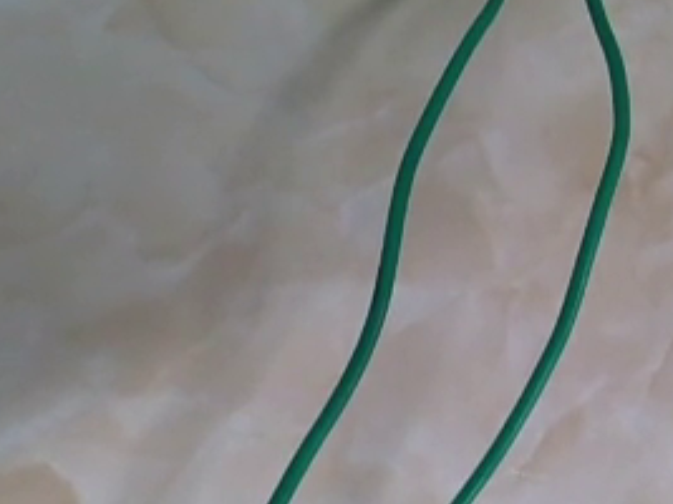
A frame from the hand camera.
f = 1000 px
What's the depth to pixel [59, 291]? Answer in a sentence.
Along the camera's viewing axis, pixel [59, 291] is 6.8 inches out.
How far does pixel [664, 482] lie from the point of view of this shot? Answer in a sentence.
Measured from the camera, pixel [664, 482] is 8.6 inches away.
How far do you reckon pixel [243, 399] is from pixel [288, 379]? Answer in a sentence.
Pixel [288, 379] lies at a distance from pixel [243, 399] of about 0.4 inches.
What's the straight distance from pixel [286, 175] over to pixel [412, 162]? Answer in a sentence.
The distance separating pixel [286, 175] and pixel [412, 162] is roughly 1.1 inches.
